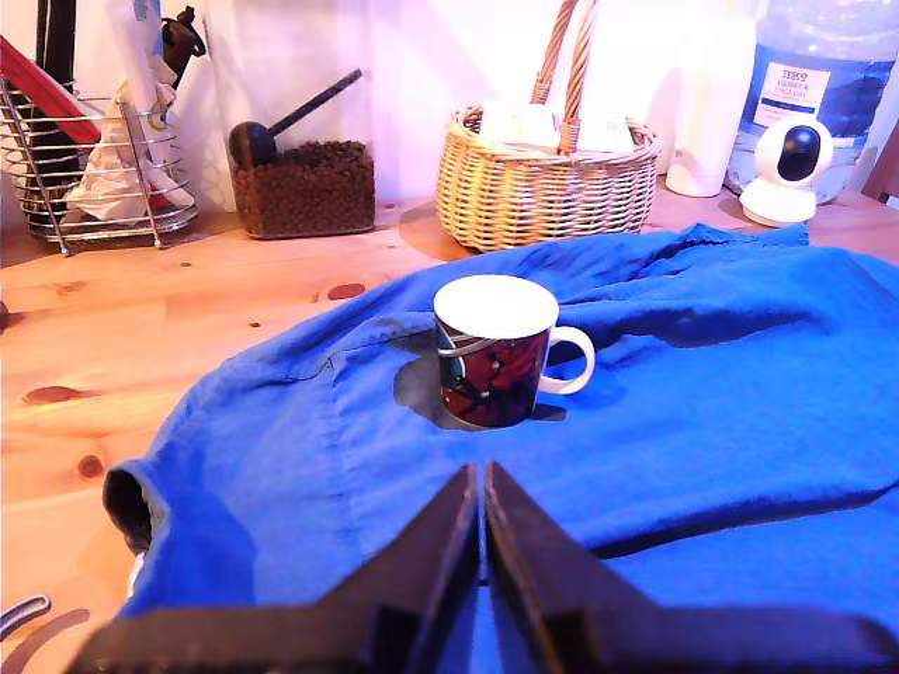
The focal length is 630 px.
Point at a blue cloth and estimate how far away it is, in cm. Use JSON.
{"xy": [722, 462], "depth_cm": 40.2}
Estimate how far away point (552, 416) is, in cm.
44.1
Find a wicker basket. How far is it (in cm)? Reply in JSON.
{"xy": [503, 195], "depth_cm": 58.8}
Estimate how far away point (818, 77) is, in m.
0.694
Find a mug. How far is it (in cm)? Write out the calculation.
Location: (497, 330)
Endpoints: (439, 354), (590, 344)
Apparent size = √((590 − 439)² + (354 − 344)²) = 151 px
True size ≈ 9.9 cm
Depth = focal length × true size ÷ apparent size = 630 × 9.9 ÷ 151 = 41.3 cm
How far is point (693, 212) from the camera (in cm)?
77.3
